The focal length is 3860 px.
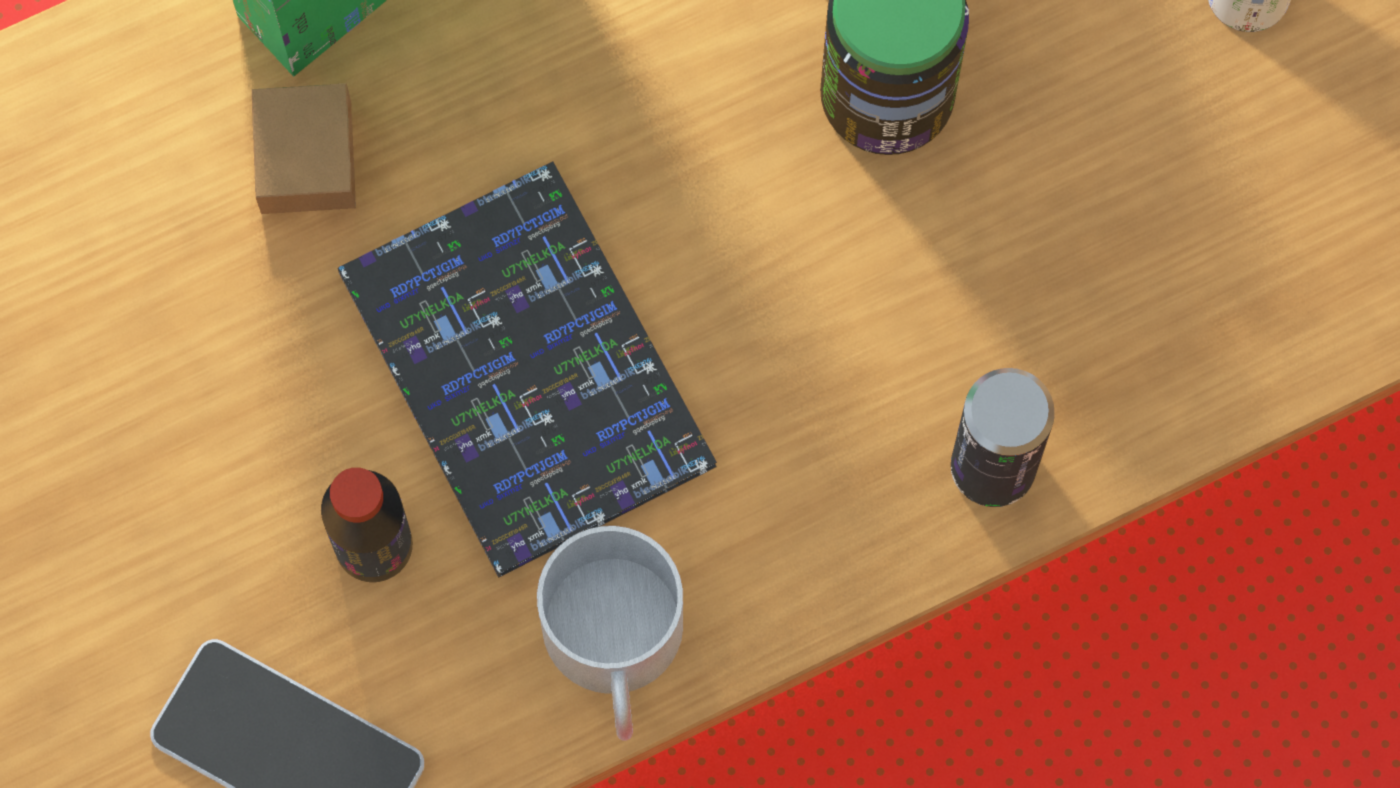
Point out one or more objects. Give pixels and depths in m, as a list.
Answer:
- can (1001,437): 2.253 m
- mug (611,613): 2.357 m

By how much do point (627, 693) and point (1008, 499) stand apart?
10.59 inches

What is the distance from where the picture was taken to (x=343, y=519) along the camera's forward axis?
226.1 centimetres

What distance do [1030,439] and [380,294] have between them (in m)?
0.43

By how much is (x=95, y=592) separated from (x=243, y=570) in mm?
91

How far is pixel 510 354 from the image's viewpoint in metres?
2.39

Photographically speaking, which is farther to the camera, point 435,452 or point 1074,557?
point 1074,557

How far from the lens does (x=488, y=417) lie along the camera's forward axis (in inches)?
93.81

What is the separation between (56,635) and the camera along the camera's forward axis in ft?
7.74

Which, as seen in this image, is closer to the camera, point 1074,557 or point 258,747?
point 258,747

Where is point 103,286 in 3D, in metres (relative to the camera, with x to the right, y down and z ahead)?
(-0.373, -0.067, 2.418)

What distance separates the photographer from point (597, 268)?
2409 mm

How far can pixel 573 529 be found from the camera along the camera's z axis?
2364mm

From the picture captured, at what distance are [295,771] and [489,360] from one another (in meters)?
0.28

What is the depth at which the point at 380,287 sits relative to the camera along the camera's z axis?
2.40 metres

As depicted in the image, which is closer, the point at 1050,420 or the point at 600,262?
the point at 1050,420

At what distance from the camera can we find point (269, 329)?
2.41 m

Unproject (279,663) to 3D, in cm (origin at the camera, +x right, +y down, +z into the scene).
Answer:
(-25.6, 16.4, 235.3)
